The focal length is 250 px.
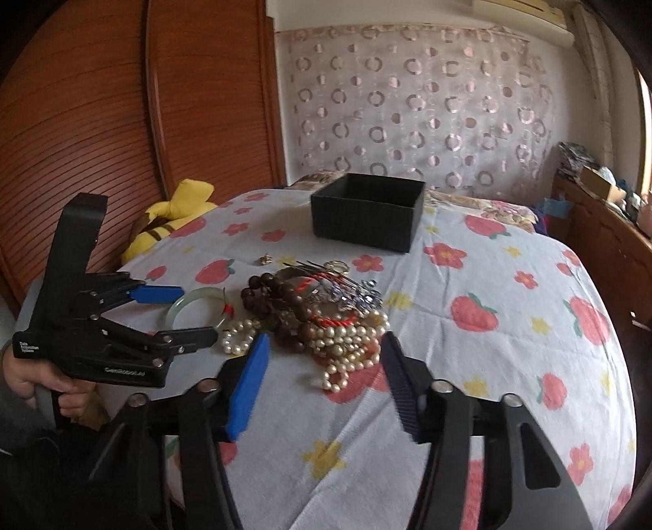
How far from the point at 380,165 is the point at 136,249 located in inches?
77.09

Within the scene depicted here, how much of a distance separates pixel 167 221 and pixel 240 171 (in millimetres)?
564

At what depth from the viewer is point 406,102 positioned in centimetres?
156.8

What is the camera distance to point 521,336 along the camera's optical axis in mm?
166

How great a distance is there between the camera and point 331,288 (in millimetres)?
207

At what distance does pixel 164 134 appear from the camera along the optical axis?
0.665 meters

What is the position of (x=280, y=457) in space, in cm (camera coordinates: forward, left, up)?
(11.6, 2.5, -10.6)

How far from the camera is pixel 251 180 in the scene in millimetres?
1205

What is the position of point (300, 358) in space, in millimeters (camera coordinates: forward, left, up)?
(177, 18, -61)

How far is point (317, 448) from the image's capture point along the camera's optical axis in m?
0.121

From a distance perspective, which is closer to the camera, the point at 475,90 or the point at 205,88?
the point at 205,88

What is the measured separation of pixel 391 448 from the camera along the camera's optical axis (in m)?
0.116

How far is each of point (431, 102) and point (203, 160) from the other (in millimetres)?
1706

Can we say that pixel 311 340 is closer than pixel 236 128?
Yes

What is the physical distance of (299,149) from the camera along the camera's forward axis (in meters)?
2.163

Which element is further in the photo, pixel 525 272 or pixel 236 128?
pixel 236 128

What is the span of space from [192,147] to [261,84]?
58.7cm

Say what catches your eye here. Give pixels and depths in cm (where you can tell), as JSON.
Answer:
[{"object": "wooden wardrobe", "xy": [122, 102]}, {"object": "pearls", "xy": [351, 347], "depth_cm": 17.3}]
